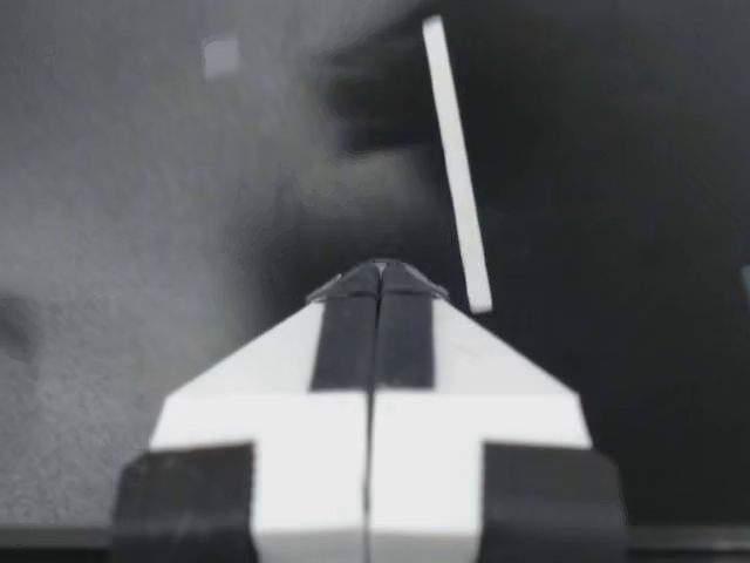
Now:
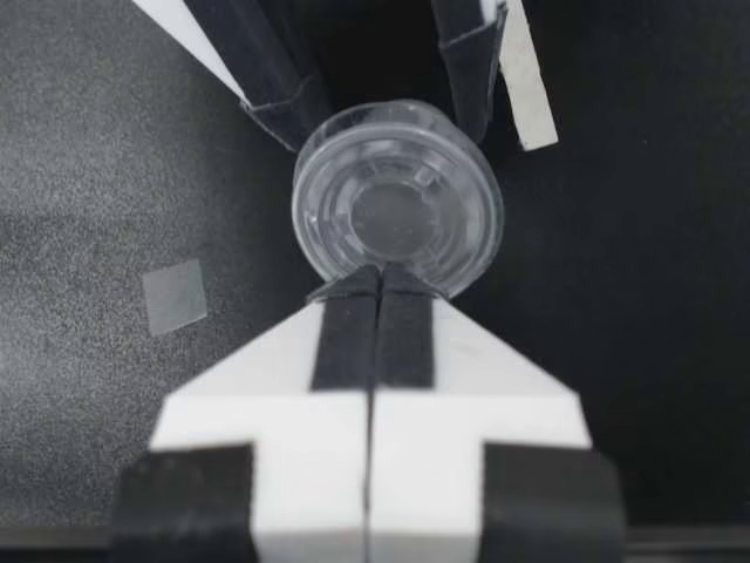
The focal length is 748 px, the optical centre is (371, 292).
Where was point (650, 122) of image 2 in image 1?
[547, 292]
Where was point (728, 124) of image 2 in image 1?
[591, 299]
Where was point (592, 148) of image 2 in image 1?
[512, 303]
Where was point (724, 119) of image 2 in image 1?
[589, 295]
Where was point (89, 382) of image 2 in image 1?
hidden
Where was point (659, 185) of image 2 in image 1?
[549, 330]
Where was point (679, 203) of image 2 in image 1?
[559, 341]
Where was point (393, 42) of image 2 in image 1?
[396, 222]
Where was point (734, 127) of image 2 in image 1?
[594, 300]
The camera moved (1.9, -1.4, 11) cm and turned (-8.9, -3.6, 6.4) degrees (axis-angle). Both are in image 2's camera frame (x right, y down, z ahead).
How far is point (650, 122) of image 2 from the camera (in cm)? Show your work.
In image 1: (547, 292)
Lens distortion: small
With the camera's turn undone = (547, 292) rotated by (8.9, 3.6, -6.4) degrees = (593, 151)
Disparity in x = 593 - 650 = -57 px
Pixels from centre = 593 - 371 = 222 px
Depth = (focal length * move right - pixels from centre * move ahead) / disparity = (748 * 1.9 - 222 * 11) / (-57) = (1421.2 - 2442) / (-57) = -1020.8 / (-57) = 17.9 cm
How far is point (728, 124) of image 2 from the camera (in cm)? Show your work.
In image 1: (591, 299)
Lens distortion: small
With the camera's turn undone = (591, 299) rotated by (8.9, 3.6, -6.4) degrees = (639, 153)
Disparity in x = 639 - 728 = -89 px
Pixels from centre = 639 - 371 = 268 px
Depth = (focal length * move right - pixels from centre * move ahead) / disparity = (748 * 1.9 - 268 * 11) / (-89) = (1421.2 - 2948) / (-89) = -1526.8 / (-89) = 17.2 cm
